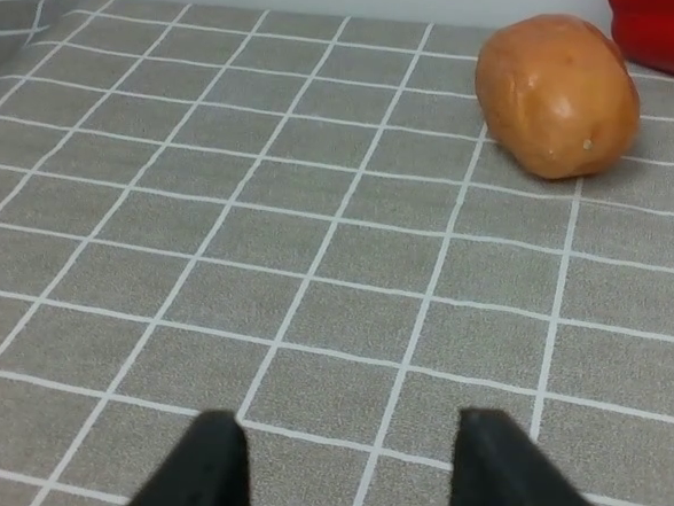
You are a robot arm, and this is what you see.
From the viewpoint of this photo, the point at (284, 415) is 33.7cm away.
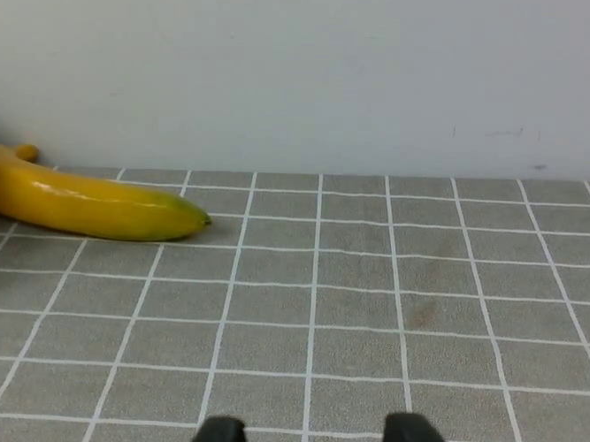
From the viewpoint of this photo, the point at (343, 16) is 51.5cm away.
